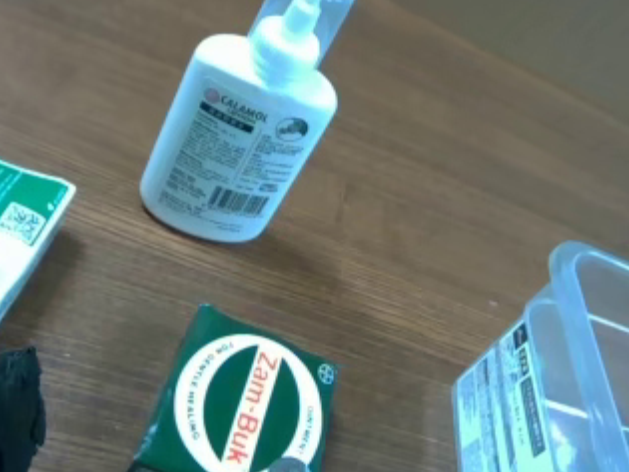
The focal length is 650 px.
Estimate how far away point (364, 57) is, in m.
0.52
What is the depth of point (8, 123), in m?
0.30
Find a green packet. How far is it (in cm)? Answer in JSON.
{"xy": [244, 403], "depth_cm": 23.1}
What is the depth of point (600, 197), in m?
0.55
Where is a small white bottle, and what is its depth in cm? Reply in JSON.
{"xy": [252, 109], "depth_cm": 25.9}
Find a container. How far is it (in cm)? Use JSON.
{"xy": [560, 451], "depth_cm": 21.7}
